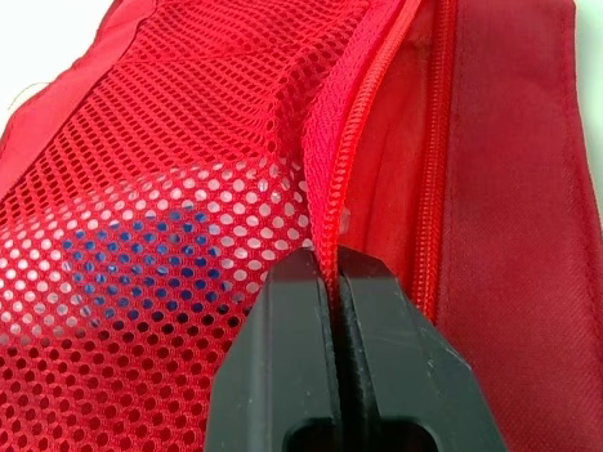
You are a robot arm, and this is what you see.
**Question:** Along the viewing direction, how far away is the surface at (134, 34)?
**Answer:** about 18.9 cm

**Question:** please estimate depth for the surface at (567, 379)
**Answer:** about 9.9 cm

**Question:** What's the camera's distance to the white-and-blue packet near (105, 254)?
**Answer:** about 11.9 cm

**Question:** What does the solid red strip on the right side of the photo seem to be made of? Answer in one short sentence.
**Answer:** It seems to be made of woven fabric.

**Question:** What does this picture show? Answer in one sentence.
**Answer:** A dark grey gripper is pinching the edge of an open zip on a red mesh and fabric pouch, with something white and blue visible through the mesh.

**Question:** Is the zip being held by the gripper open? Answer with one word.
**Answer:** Yes

